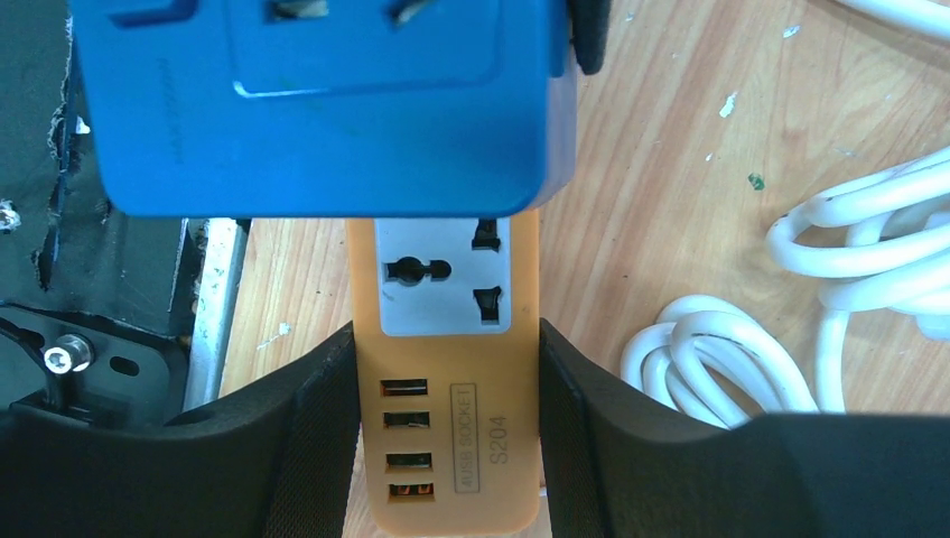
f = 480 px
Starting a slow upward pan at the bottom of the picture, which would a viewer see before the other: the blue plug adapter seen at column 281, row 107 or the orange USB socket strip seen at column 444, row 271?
the orange USB socket strip
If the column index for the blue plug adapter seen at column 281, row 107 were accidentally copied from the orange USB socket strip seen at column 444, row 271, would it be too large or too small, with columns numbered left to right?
too large
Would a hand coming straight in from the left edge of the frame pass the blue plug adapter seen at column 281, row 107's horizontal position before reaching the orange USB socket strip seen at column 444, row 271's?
yes
